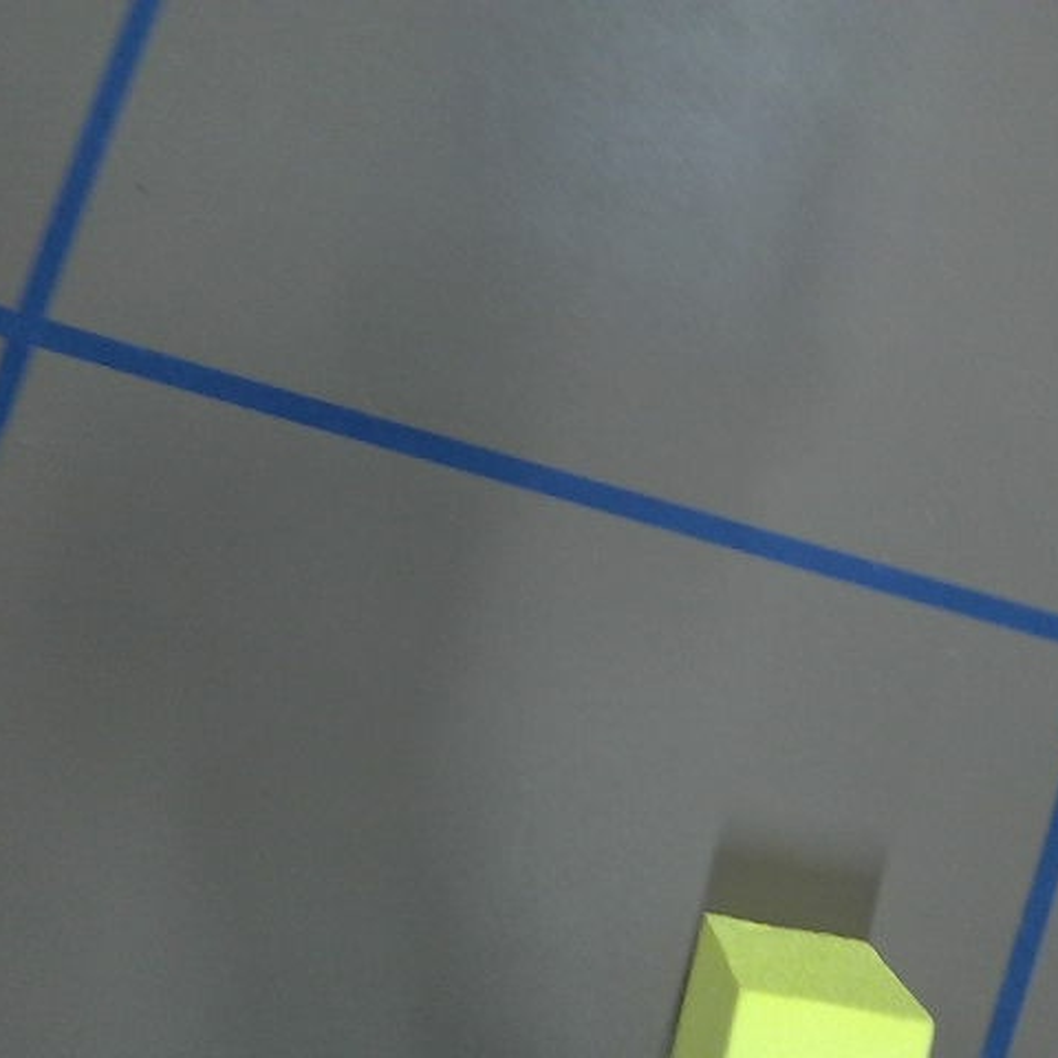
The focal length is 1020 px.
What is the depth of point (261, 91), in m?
0.35
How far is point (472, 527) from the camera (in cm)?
35.2
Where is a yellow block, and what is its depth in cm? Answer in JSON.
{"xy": [774, 992], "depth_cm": 30.2}
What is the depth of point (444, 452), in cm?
35.1
